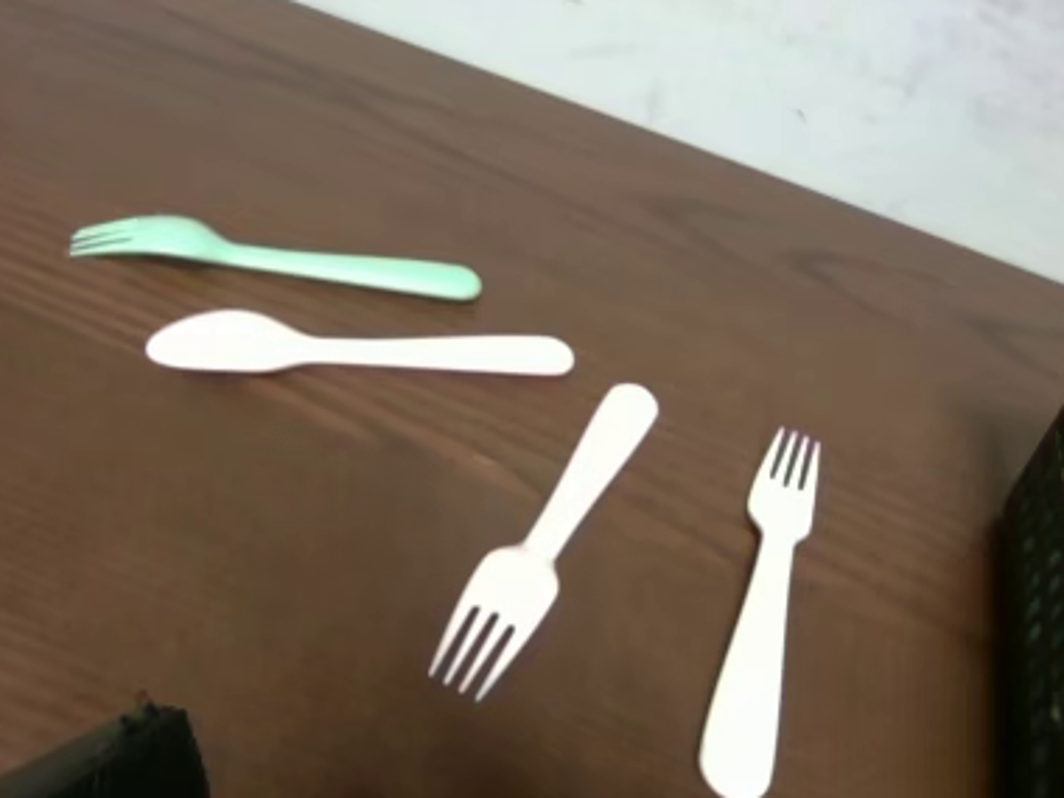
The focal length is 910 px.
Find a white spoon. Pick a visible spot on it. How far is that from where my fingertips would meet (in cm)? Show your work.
Where the fingertips would meet: pixel (606, 756), depth ~ 9.5 cm
White spoon: pixel (219, 340), depth ~ 33.1 cm
Forward = object depth - fingertip depth = 33.1 - 9.5 = 23.6 cm
Right of the fingertips ~ -14.3 cm
Down from the fingertips ~ -6.8 cm
Total distance = sqrt(forward**2 + right**2 + down**2) = sqrt(23.6**2 + (-14.3)**2 + (-6.8)**2) = 28.4 cm
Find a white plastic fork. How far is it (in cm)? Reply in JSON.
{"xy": [785, 488], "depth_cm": 36.5}
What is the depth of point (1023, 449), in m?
0.44
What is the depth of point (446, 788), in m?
0.24
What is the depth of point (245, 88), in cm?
47.7
